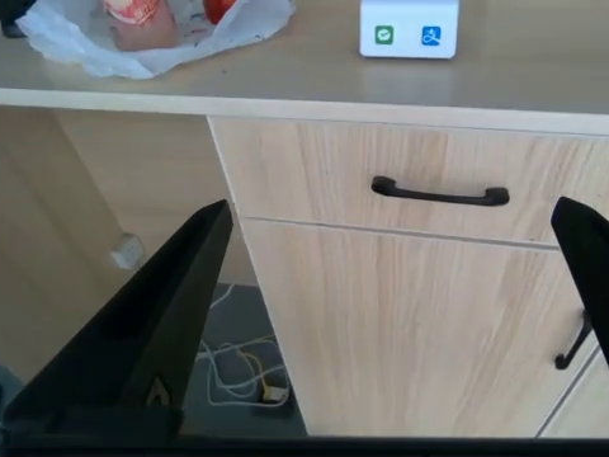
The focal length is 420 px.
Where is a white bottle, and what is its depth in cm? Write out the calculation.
Pixel: (407, 26)
Opposite edges: (360, 29), (457, 29)
Size in the image = 457 - 360 = 97 px
True size ~ 9.3 cm
Depth = focal length * true size / size in the image = 420 * 9.3 / 97 = 40.3 cm
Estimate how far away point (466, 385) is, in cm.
72.0
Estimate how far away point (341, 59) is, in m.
0.42
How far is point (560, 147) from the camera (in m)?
0.36
